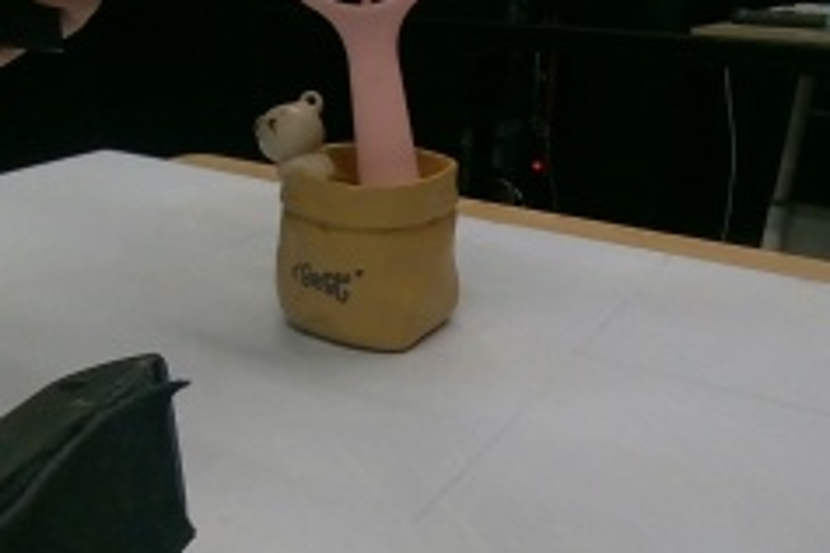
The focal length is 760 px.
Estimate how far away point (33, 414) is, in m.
0.073
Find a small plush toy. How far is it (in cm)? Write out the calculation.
Location: (285, 127)
Edges: (287, 106), (297, 172)
Apparent size = sqrt((297 - 287)^2 + (172 - 106)^2) = 67 px
Physical size: about 2.7 cm
Depth = focal length * physical size / apparent size = 760 * 2.7 / 67 = 30.6 cm
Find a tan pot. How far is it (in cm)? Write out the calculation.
Location: (362, 267)
Edges: (278, 246), (453, 246)
Apparent size = 453 - 278 = 175 px
Physical size: about 7.7 cm
Depth = focal length * physical size / apparent size = 760 * 7.7 / 175 = 33.4 cm
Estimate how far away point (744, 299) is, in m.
0.401
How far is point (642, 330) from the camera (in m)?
0.367
